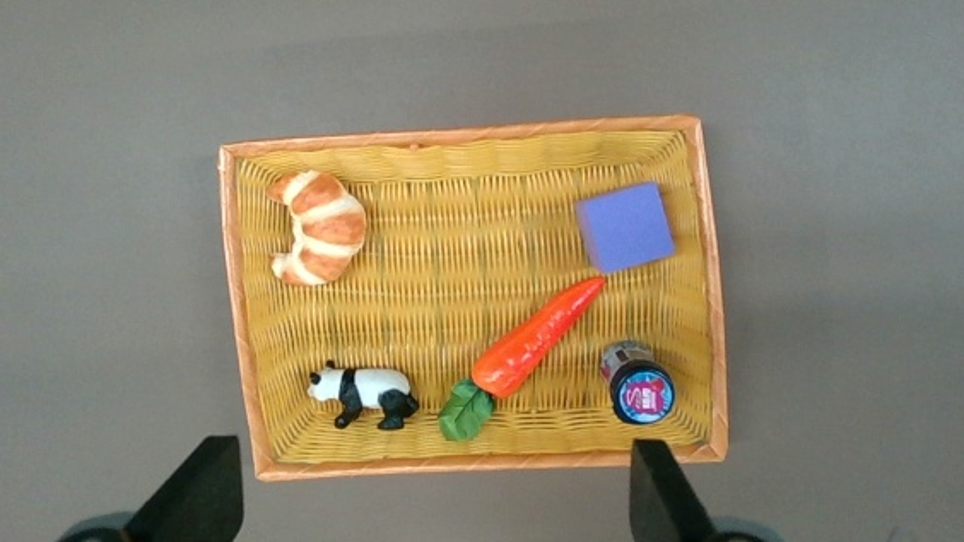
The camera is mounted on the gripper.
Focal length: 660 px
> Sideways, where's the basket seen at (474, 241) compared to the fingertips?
0.7 cm to the right
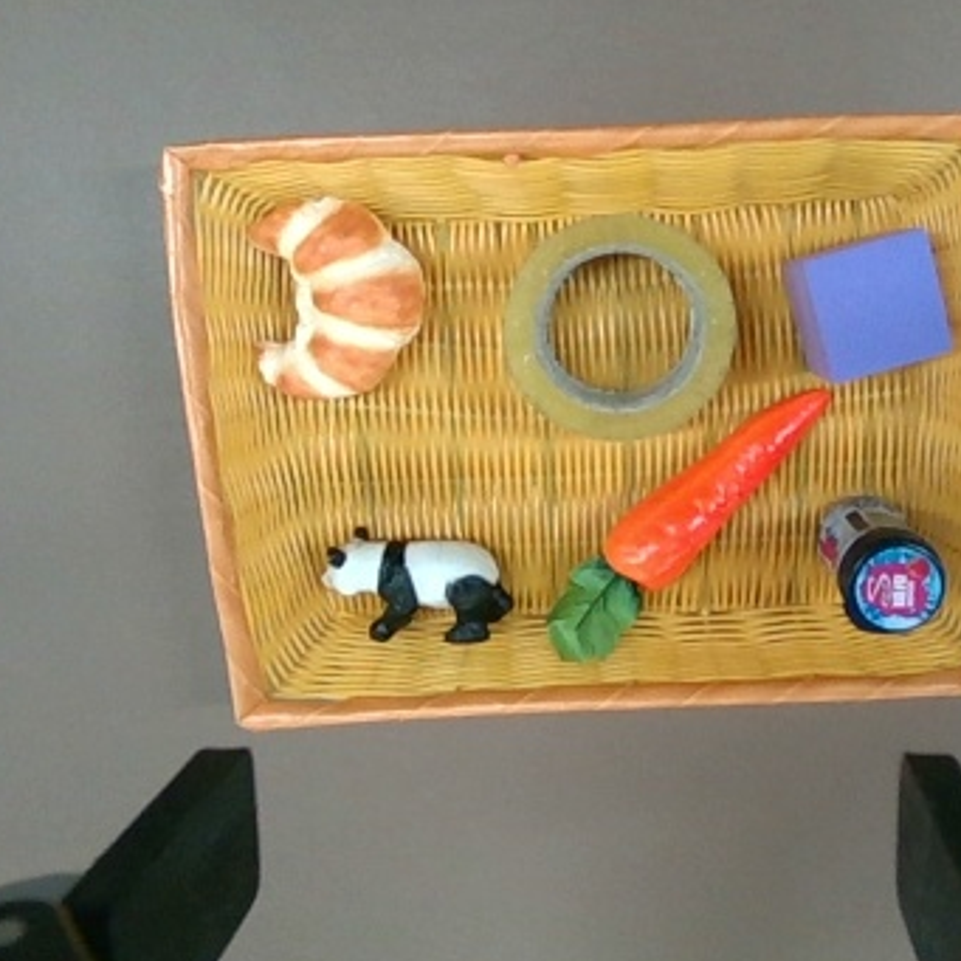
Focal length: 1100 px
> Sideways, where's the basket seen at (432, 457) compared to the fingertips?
10.4 cm to the left
